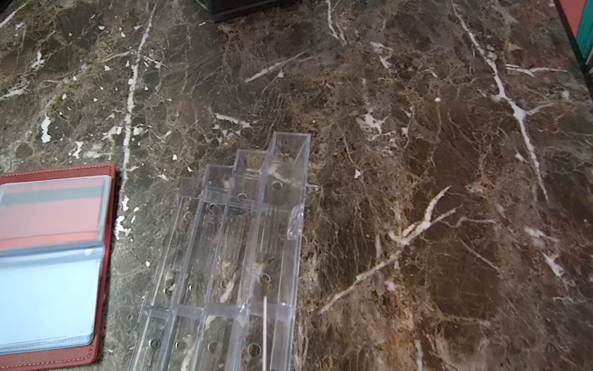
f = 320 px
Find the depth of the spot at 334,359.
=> It's about 9 inches away.
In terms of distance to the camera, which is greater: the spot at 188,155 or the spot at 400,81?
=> I think the spot at 400,81.
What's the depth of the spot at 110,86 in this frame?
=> 13 inches, roughly.
